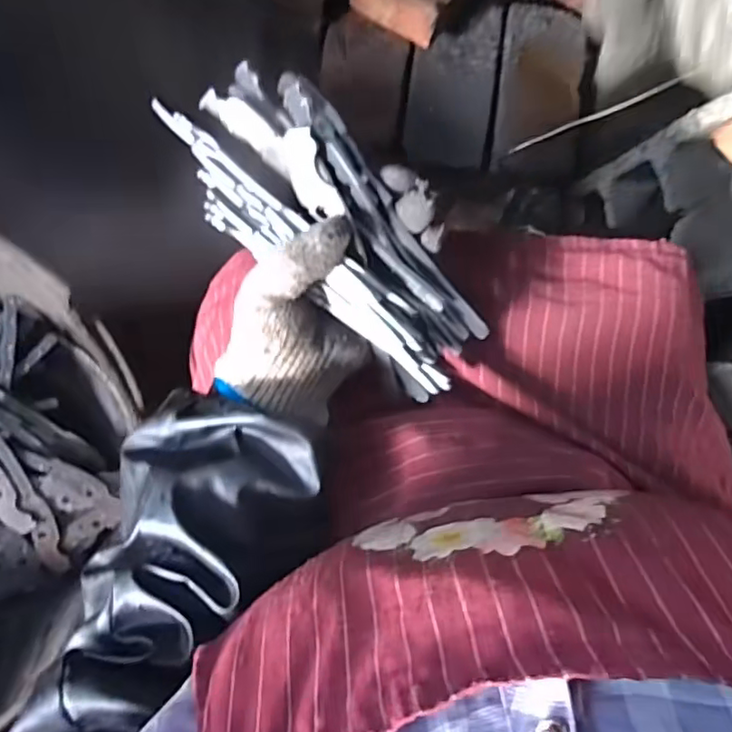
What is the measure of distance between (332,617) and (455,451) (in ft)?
0.53

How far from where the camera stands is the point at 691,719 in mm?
172

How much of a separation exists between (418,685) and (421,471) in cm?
18.2

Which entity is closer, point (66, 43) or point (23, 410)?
point (23, 410)

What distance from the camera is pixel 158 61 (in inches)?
32.94

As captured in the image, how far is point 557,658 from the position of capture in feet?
0.61

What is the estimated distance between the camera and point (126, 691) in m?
0.28

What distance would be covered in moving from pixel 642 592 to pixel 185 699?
176mm

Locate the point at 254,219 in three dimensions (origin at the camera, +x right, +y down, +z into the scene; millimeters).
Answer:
(-64, -83, 347)

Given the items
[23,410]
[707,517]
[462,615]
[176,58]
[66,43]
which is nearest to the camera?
[462,615]

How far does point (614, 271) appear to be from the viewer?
404mm

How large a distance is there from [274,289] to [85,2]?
916 millimetres

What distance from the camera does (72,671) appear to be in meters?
0.28

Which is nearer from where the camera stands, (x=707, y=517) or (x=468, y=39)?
(x=707, y=517)

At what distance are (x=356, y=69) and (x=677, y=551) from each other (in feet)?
2.42

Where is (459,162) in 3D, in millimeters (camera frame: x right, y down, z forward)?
(129, -280, 835)

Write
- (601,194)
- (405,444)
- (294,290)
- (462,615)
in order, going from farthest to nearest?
(601,194) > (405,444) > (294,290) > (462,615)

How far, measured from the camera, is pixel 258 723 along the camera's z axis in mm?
209

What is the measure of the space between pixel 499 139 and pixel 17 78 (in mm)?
727

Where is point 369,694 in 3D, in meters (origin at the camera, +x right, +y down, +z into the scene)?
(0.001, 0.110, 0.202)

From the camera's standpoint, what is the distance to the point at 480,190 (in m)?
0.84

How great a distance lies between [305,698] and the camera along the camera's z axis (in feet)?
0.69

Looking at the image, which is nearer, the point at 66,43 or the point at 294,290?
the point at 294,290
